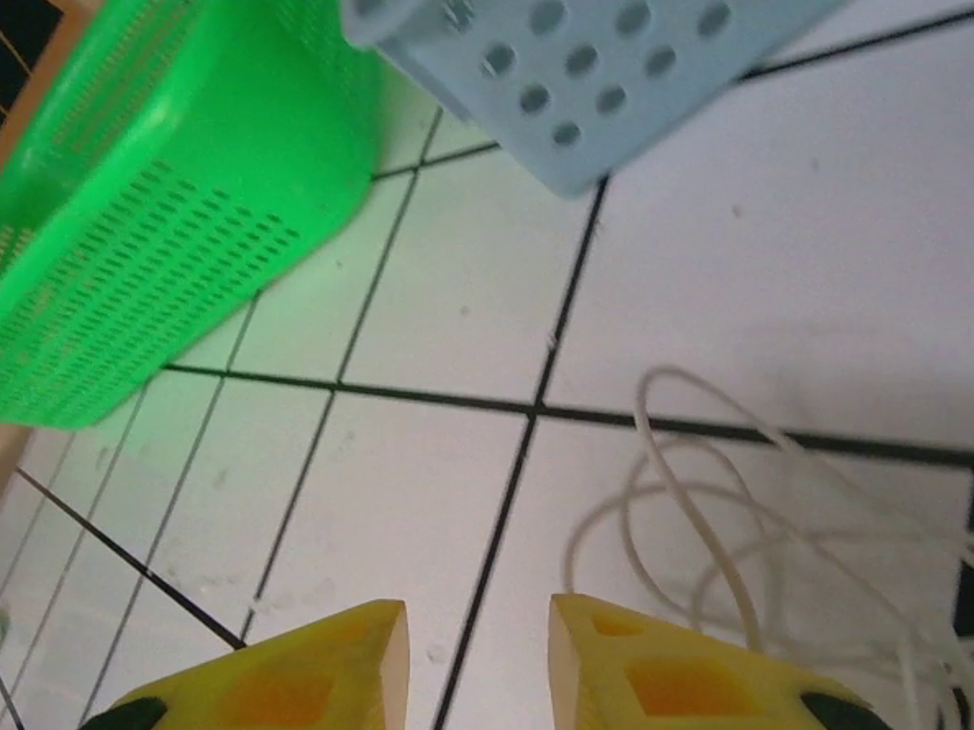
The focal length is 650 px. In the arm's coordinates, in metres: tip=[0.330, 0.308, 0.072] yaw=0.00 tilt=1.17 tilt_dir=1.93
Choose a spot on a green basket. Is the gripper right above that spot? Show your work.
Green basket: at (102, 240)
Spot straight below the gripper: (664, 682)
Gap right in the picture ≈ -0.165 m
Gap up in the picture ≈ 0.171 m
Picture right, in the arm's axes = (cos(yaw), sin(yaw)) = (cos(0.00), sin(0.00)) = (1.000, 0.000)
Picture up, in the arm's axes = (-sin(yaw), cos(yaw)) = (0.000, 1.000)
Move = gap right × picture right + gap up × picture up = -0.165 × (1.000, 0.000) + 0.171 × (0.000, 1.000) = (-0.165, 0.171) m
New position = tip + move = (0.330, 0.308) + (-0.165, 0.171) = (0.165, 0.479) m
Distance to move = √((-0.165)² + 0.171²) = 0.238 m
Lined up (within 0.02 m)? 0.238 ≥ 0.02, so no
